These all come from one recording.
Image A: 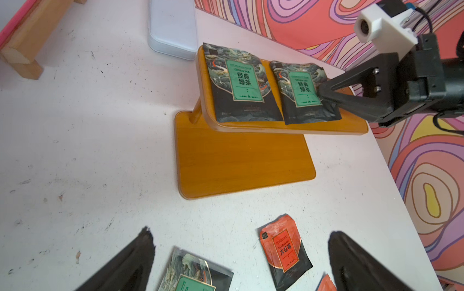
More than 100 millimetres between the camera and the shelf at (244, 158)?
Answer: yes
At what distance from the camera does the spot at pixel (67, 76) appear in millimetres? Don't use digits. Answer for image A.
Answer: two hundred sixty-two millimetres
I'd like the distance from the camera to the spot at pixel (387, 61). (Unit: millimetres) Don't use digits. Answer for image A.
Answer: one hundred ninety-eight millimetres
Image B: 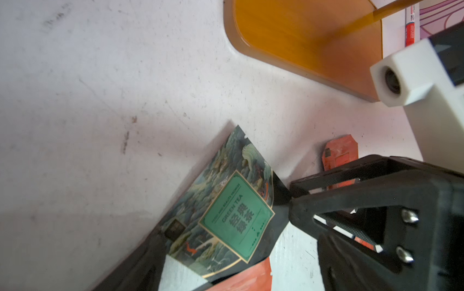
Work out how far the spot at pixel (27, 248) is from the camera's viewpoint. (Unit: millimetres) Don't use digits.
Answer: seventy-four millimetres
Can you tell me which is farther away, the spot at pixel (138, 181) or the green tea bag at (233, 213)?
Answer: the green tea bag at (233, 213)
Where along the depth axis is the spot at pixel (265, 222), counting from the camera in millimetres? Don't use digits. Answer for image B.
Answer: one hundred thirty-six millimetres
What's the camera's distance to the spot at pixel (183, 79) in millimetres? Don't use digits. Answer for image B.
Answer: one hundred five millimetres
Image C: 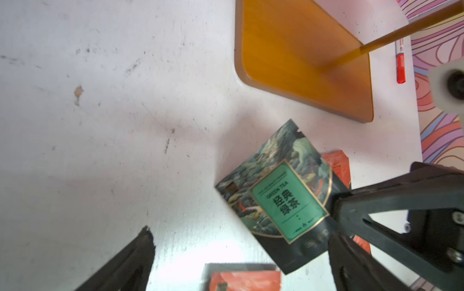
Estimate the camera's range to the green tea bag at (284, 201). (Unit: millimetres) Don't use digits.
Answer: one hundred forty millimetres
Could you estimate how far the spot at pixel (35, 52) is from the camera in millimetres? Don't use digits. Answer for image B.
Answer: seventy-three millimetres
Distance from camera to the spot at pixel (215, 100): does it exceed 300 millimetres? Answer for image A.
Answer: no
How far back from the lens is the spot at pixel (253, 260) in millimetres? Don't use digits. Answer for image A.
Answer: two hundred eighty-one millimetres
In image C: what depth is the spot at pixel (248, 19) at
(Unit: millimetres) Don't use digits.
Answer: one hundred seventy-one millimetres
